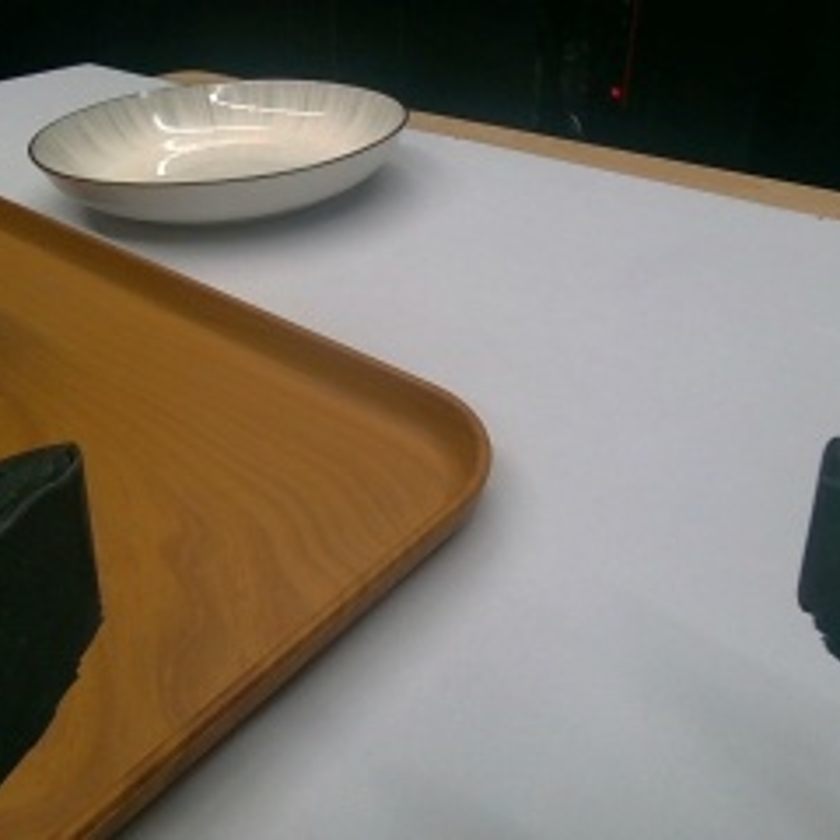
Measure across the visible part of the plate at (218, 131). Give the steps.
Actual size ≈ 16.5 cm
Edge pixels: (29, 152), (390, 152)
Size in the image = 390 − 29 = 361 px
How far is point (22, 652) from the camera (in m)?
0.075
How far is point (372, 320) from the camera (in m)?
0.266
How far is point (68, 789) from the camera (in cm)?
13.0
